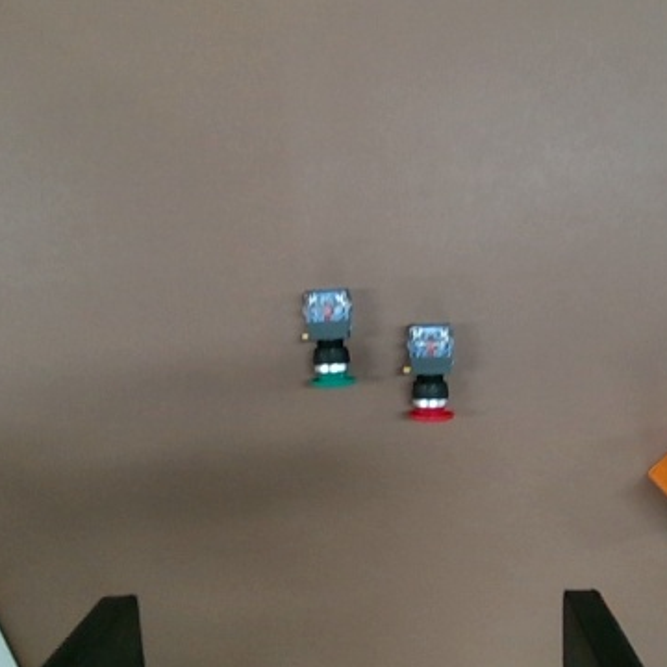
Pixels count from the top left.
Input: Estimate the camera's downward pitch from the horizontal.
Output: Around 79 degrees.
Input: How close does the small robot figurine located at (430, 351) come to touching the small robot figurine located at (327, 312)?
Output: Around 4.3 centimeters.
